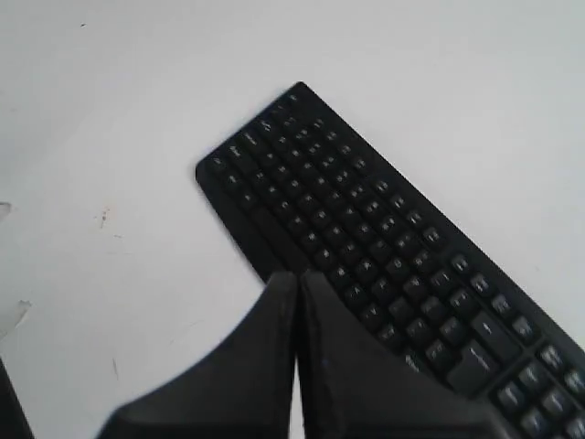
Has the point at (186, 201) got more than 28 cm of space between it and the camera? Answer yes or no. yes
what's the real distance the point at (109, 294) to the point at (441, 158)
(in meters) about 0.320 m
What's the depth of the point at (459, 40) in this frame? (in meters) about 0.446 m
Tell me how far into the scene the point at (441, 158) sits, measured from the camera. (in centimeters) about 40.4 cm
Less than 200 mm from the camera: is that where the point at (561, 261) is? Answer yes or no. no
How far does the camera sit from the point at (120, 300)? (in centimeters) about 40.1 cm
